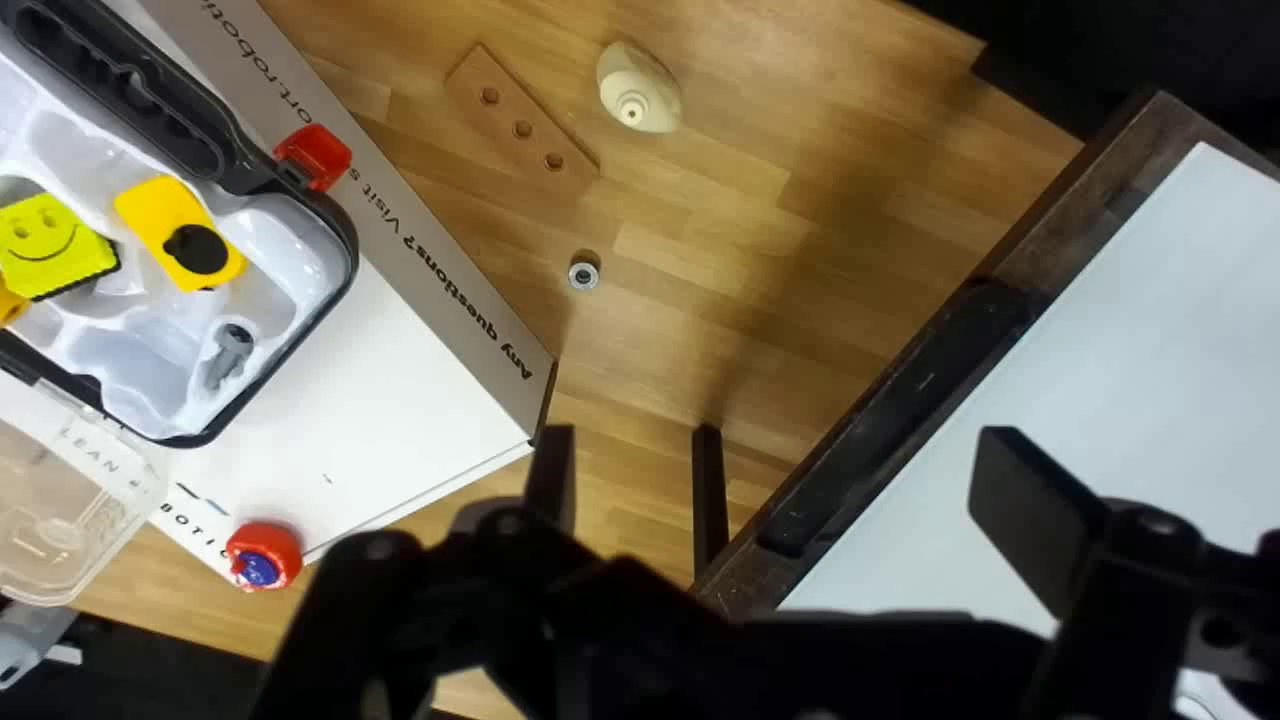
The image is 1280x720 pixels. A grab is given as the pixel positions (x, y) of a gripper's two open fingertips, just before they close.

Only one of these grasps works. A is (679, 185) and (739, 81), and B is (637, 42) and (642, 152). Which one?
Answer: B

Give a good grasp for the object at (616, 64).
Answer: [[611, 153], [663, 41]]

